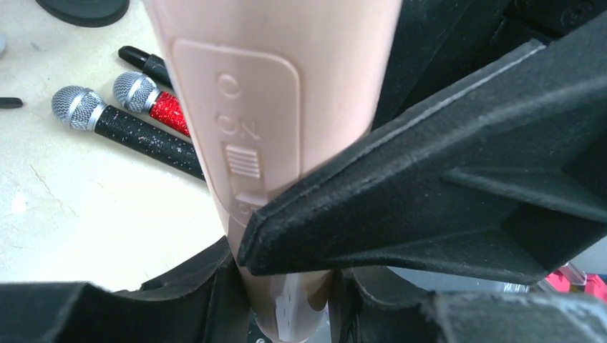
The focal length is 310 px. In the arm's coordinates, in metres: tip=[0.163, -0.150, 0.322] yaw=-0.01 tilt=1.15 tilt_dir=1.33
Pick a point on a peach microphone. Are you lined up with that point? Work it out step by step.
Peach microphone: pixel (277, 62)
Going straight down, the gripper lands at: (292, 223)
Gap right in the image ≈ -0.047 m
Gap up in the image ≈ 0.014 m
Image right, in the arm's axes = (cos(yaw), sin(yaw)) = (cos(-0.01), sin(-0.01)) = (1.000, -0.010)
Image up, in the arm's axes = (-sin(yaw), cos(yaw)) = (0.010, 1.000)
Move = gap right * image right + gap up * image up = -0.047 * (1.000, -0.010) + 0.014 * (0.010, 1.000) = (-0.047, 0.014) m
Goal = tip + move = (0.163, -0.150) + (-0.047, 0.014) = (0.116, -0.136) m
Distance to move = sqrt((-0.047)^2 + 0.014^2) = 0.049 m
Lined up (within 0.02 m)? 0.049 >= 0.02, so no
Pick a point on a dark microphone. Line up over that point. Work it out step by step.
Dark microphone: pixel (81, 110)
Going straight down, the gripper lands at: (292, 223)
Gap right in the image ≈ -0.146 m
Gap up in the image ≈ 0.142 m
Image right, in the arm's axes = (cos(yaw), sin(yaw)) = (cos(-0.01), sin(-0.01)) = (1.000, -0.010)
Image up, in the arm's axes = (-sin(yaw), cos(yaw)) = (0.010, 1.000)
Move = gap right * image right + gap up * image up = -0.146 * (1.000, -0.010) + 0.142 * (0.010, 1.000) = (-0.145, 0.143) m
Goal = tip + move = (0.163, -0.150) + (-0.145, 0.143) = (0.018, -0.007) m
Distance to move = sqrt((-0.145)^2 + 0.143^2) = 0.204 m
Lined up to begin with (within 0.02 m)? 0.204 >= 0.02, so no
